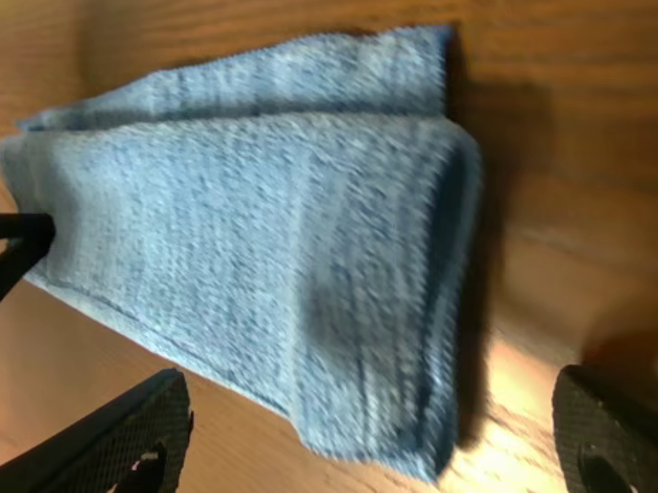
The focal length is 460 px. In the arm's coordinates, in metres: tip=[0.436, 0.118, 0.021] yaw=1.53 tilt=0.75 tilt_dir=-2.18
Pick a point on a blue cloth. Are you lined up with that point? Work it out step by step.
Blue cloth: pixel (257, 184)
Going straight down, the gripper lands at: (408, 381)
Gap right in the picture ≈ -0.059 m
Gap up in the picture ≈ 0.049 m
Picture right, in the arm's axes = (cos(yaw), sin(yaw)) = (cos(1.53), sin(1.53)) = (0.041, 0.999)
Picture up, in the arm's axes = (-sin(yaw), cos(yaw)) = (-0.999, 0.041)
Move = gap right × picture right + gap up × picture up = -0.059 × (0.041, 0.999) + 0.049 × (-0.999, 0.041) = (-0.051, -0.057) m
Goal = tip + move = (0.436, 0.118) + (-0.051, -0.057) = (0.385, 0.061) m
Length of the move = √((-0.051)² + (-0.057)²) = 0.076 m
Lined up (within 0.02 m)? 0.076 ≥ 0.02, so no
